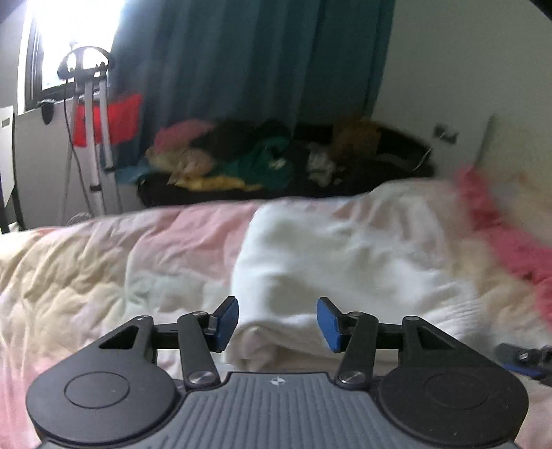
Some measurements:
What is the depth value of the folded white garment located at (331, 262)? Tell me briefly. Answer: Roughly 0.337 meters.
how far away is the metal stand located at (90, 131) from the camera in this shot
Tell me briefly. Answer: 0.649 meters from the camera.
Is the spot at pixel (282, 159) more in the foreground than the spot at pixel (201, 239)? Answer: Nope.
